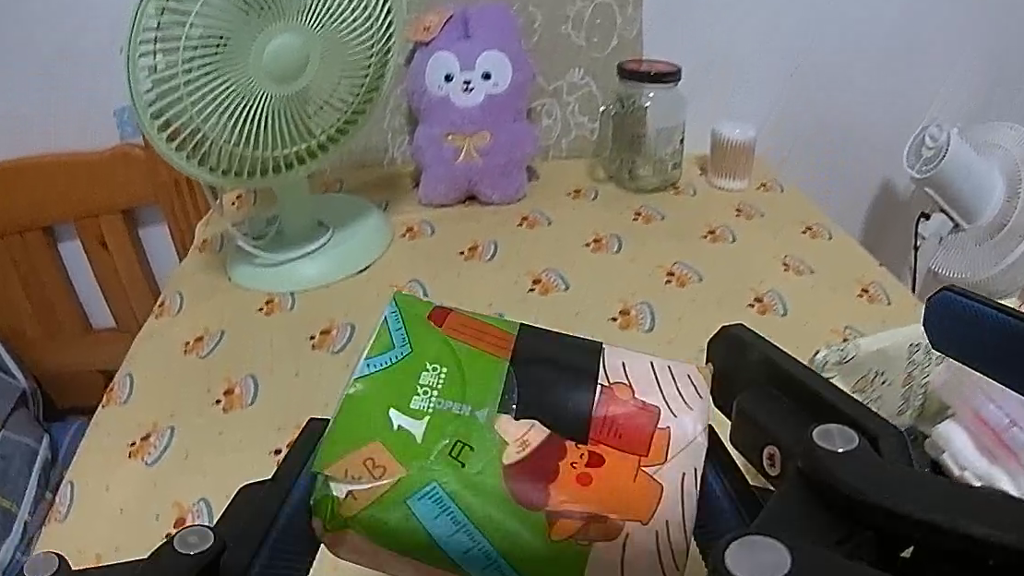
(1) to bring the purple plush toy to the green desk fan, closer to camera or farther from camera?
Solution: closer
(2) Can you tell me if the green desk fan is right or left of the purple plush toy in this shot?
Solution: left
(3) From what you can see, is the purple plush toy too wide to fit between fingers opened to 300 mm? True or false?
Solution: false
